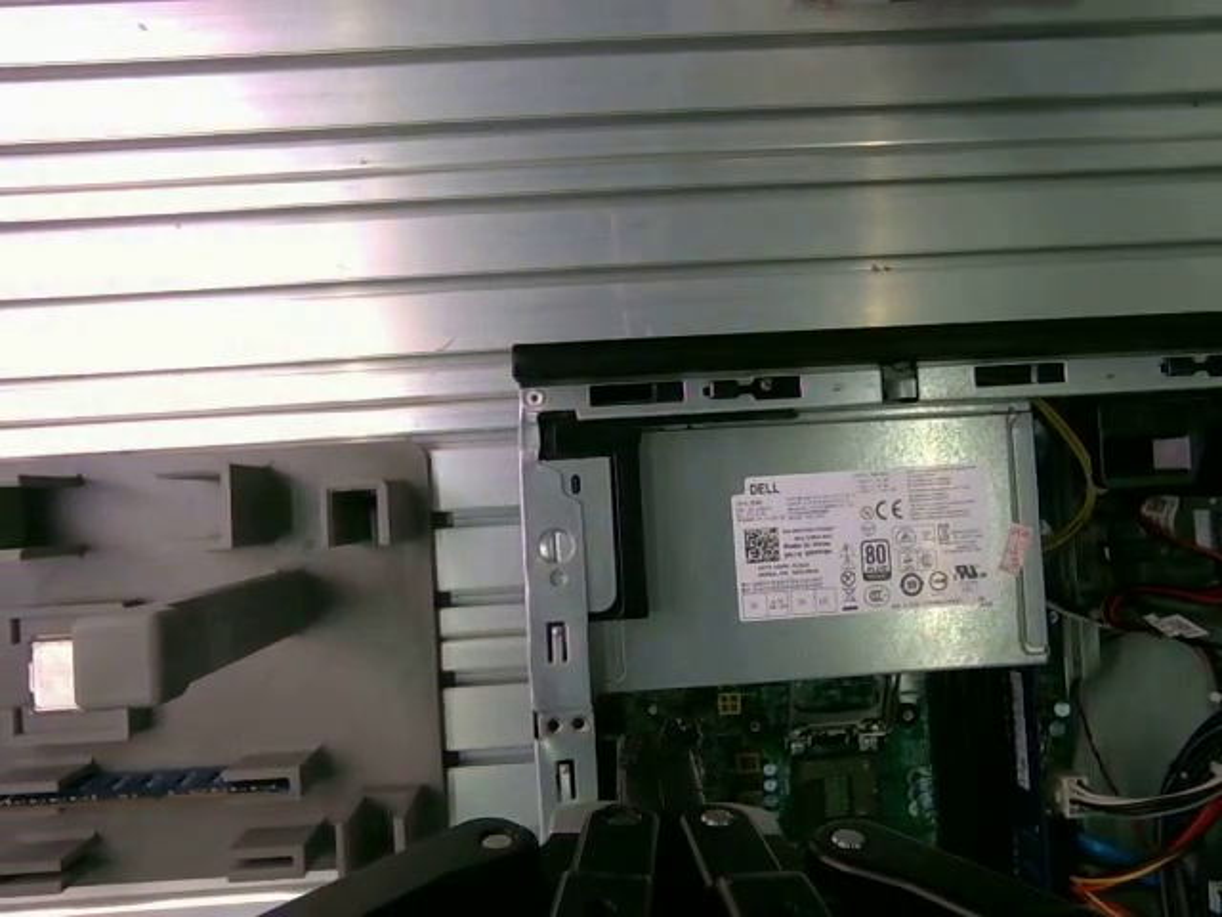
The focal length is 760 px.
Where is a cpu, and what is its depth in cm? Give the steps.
Position in the image: (58, 673)
Opposite edges: (48, 638), (55, 712)
Size in pixels = sqrt((55 - 48)^2 + (712 - 638)^2) = 74 px
Physical size ≈ 3.5 cm
Distance = focal length * physical size / size in pixels = 760 * 3.5 / 74 = 35.9 cm
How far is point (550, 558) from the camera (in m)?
0.211
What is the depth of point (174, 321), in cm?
38.4
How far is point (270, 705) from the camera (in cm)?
37.1
